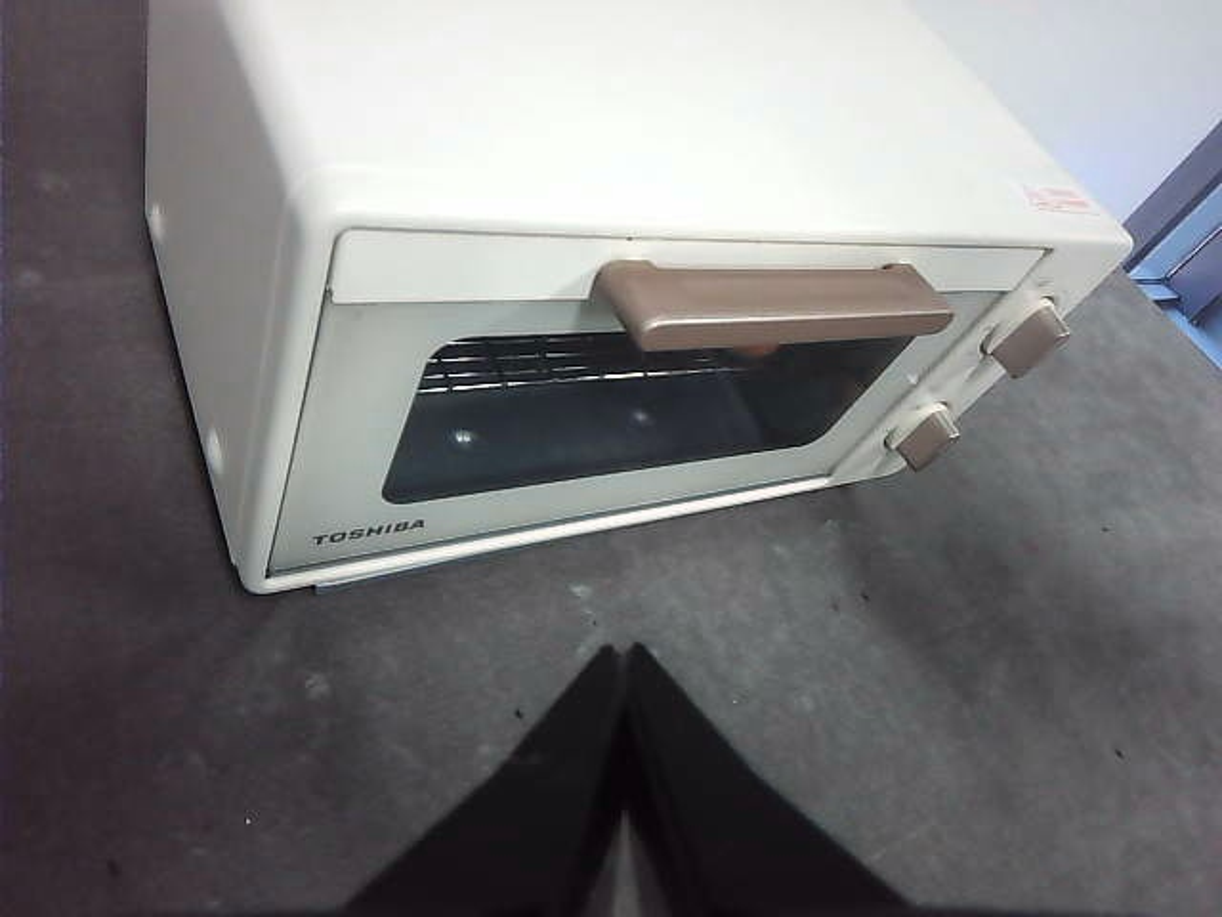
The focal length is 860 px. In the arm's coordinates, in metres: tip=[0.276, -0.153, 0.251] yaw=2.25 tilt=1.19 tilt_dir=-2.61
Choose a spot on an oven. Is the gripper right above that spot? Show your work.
Oven: at (573, 174)
Spot straight below the gripper: below the picture
Offset right in the picture ~ -0.013 m
Offset up in the picture ~ 0.156 m
Picture right, in the arm's axes = (cos(yaw), sin(yaw)) = (cos(2.25), sin(2.25)) = (-0.628, 0.778)
Picture up, in the arm's axes = (-sin(yaw), cos(yaw)) = (-0.778, -0.628)
Move = offset right * picture right + offset up * picture up = -0.013 * (-0.628, 0.778) + 0.156 * (-0.778, -0.628) = (-0.113, -0.108) m
Target = tip + move = (0.276, -0.153) + (-0.113, -0.108) = (0.163, -0.261) m
Distance to move = sqrt((-0.113)**2 + (-0.108)**2) = 0.156 m
Lined up (within 0.02 m)? 0.156 >= 0.02, so no
